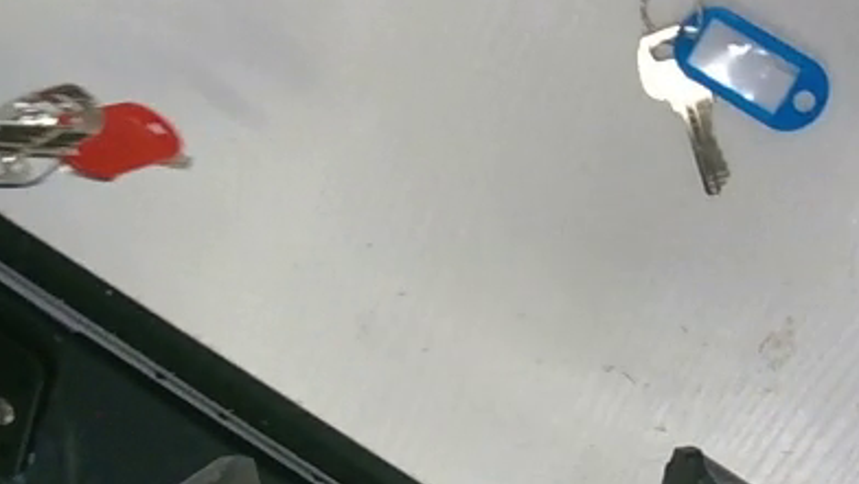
Prompt: Give the true size of the blue-tagged key along its longest axis. Give it in centimeters. Round it.
Response: 5 cm

Prompt: What's the z-distance of the black strip located at (222, 382) from the camera? Give it in centimeters. Round it.
Response: 39 cm

Prompt: How far is the blue-tagged key from where the picture was taken? Give it in centimeters. Round it.
Response: 28 cm

